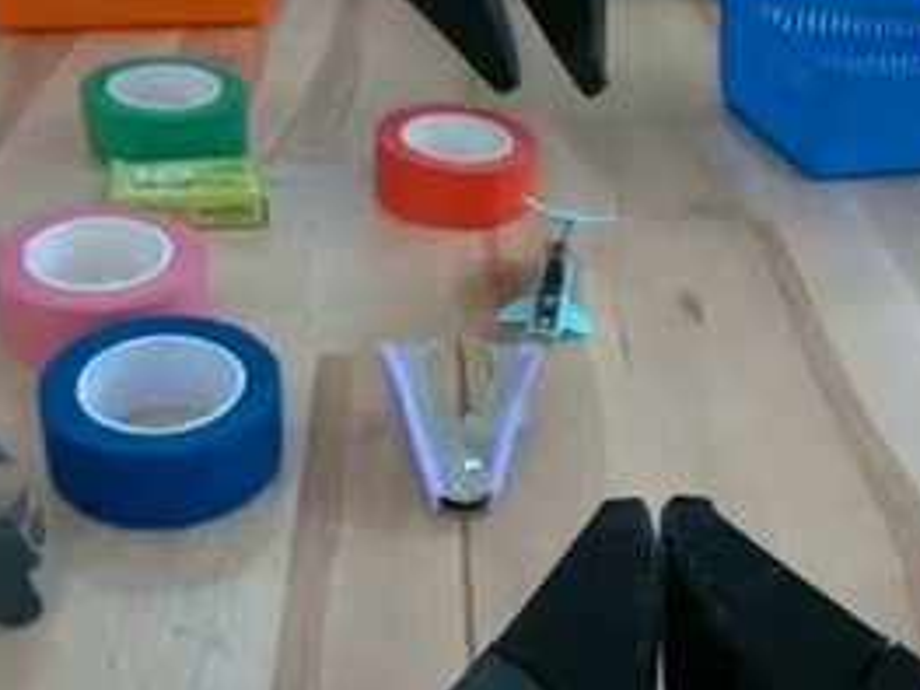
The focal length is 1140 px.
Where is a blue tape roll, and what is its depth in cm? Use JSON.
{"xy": [162, 390], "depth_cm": 30.0}
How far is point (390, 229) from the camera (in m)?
0.42
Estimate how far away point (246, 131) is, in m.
0.45
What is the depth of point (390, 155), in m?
0.42
